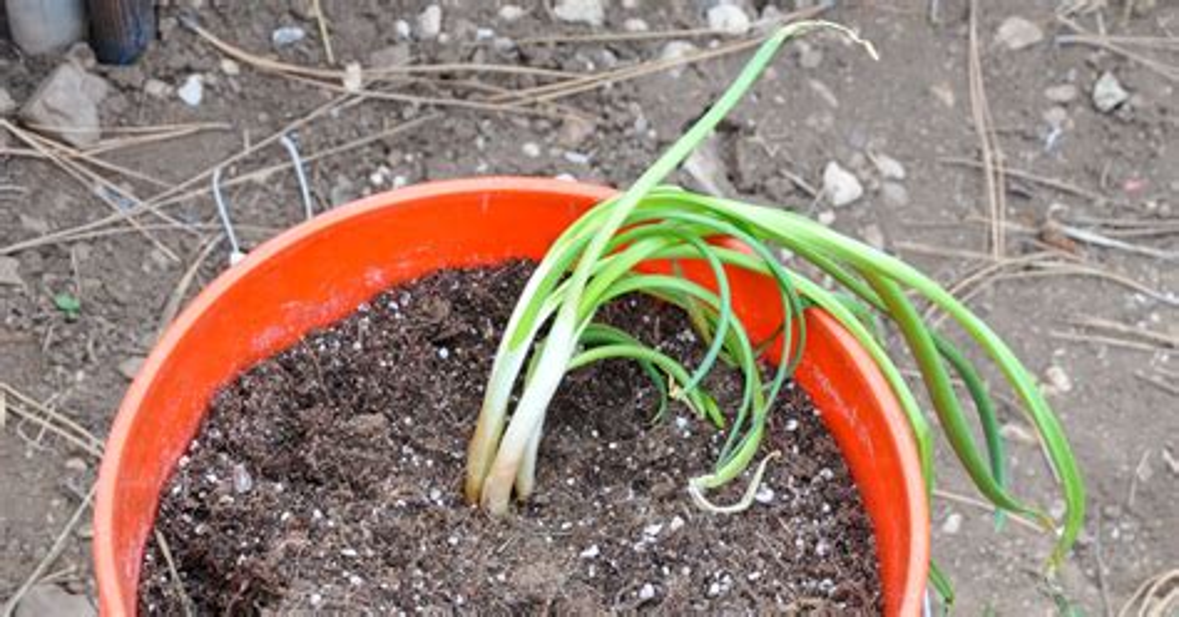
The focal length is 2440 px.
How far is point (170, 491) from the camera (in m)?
0.866
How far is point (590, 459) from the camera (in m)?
0.898
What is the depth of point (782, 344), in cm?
89.6
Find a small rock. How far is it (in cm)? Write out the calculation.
Pixel: (68, 105)
Edges: (43, 83), (100, 135)
Span in the image = √((100 − 43)² + (135 − 83)²) = 77 px
Real span ≈ 3.7 cm
Distance from the camera = focal length × real span / span in the image = 2440 × 3.7 / 77 = 117.2 cm
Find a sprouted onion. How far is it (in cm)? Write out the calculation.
Pixel: (710, 312)
Edges: (521, 297), (1033, 381)
Span in the image = √((1033 − 521)² + (381 − 297)²) = 519 px
Real span ≈ 18.5 cm
Distance from the camera = focal length × real span / span in the image = 2440 × 18.5 / 519 = 87.0 cm
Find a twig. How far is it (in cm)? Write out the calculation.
Pixel: (1035, 180)
Edges: (941, 160), (1110, 200)
Span in the image = √((1110 − 941)² + (200 − 160)²) = 174 px
Real span ≈ 8.7 cm
Distance from the camera = focal length × real span / span in the image = 2440 × 8.7 / 174 = 122.0 cm
